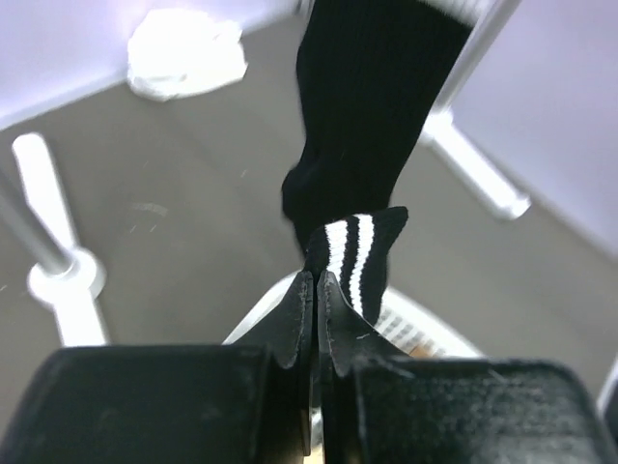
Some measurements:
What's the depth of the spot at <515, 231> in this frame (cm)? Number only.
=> 52
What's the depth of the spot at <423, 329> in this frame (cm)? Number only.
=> 34
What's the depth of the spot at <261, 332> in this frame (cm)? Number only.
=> 9
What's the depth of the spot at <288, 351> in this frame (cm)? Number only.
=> 7
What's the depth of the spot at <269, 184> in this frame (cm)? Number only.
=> 48
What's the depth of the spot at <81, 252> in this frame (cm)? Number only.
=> 37
